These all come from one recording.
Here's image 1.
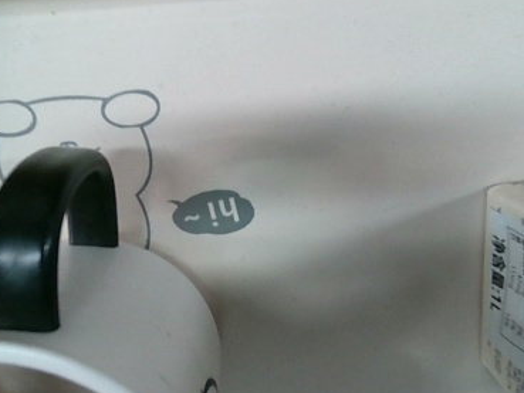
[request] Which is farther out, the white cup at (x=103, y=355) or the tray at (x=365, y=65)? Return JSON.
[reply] {"value": "tray"}
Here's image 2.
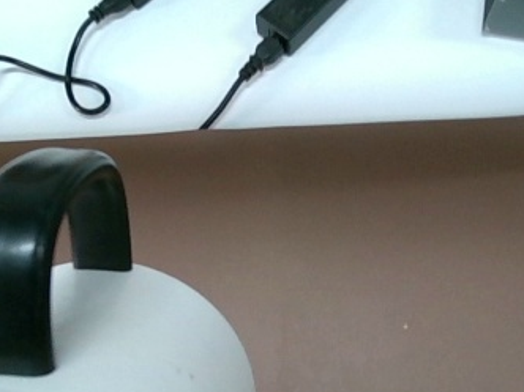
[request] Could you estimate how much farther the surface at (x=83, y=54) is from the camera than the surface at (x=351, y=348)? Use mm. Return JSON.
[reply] {"value_mm": 129}
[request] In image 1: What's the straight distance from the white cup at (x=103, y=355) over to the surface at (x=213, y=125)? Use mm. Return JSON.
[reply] {"value_mm": 91}
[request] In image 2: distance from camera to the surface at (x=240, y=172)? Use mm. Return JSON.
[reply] {"value_mm": 565}
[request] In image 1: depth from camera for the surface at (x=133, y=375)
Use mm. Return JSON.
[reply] {"value_mm": 118}
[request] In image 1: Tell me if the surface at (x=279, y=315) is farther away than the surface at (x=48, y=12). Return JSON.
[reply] {"value": true}
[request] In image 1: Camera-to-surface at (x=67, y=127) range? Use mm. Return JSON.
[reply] {"value_mm": 183}
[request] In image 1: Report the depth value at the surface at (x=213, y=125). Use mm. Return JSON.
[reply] {"value_mm": 185}
